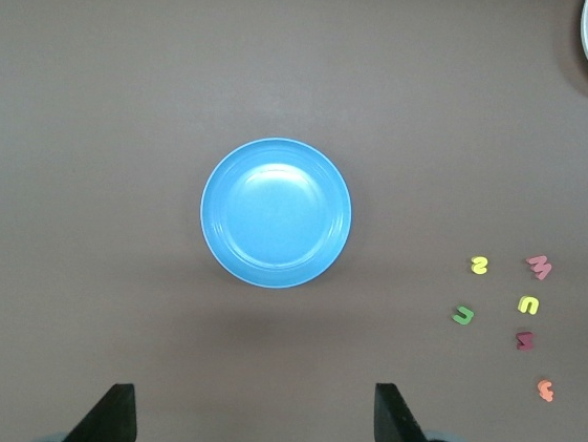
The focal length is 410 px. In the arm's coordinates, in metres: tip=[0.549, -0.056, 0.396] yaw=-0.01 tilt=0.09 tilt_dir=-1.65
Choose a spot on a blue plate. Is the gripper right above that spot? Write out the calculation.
Blue plate: at (275, 213)
Going straight down, the gripper lands at: (276, 233)
Offset right in the picture ≈ 0.000 m
Offset up in the picture ≈ 0.027 m
Picture right, in the arm's axes = (cos(yaw), sin(yaw)) = (cos(-0.01), sin(-0.01)) = (1.000, -0.010)
Picture up, in the arm's axes = (-sin(yaw), cos(yaw)) = (0.010, 1.000)
Move = offset right × picture right + offset up × picture up = 0.000 × (1.000, -0.010) + 0.027 × (0.010, 1.000) = (0.000, 0.027) m
New position = tip + move = (0.549, -0.056) + (0.000, 0.027) = (0.549, -0.029) m
Distance to move = √(0.000² + 0.027²) = 0.027 m
Lined up (within 0.02 m)? 0.027 ≥ 0.02, so no
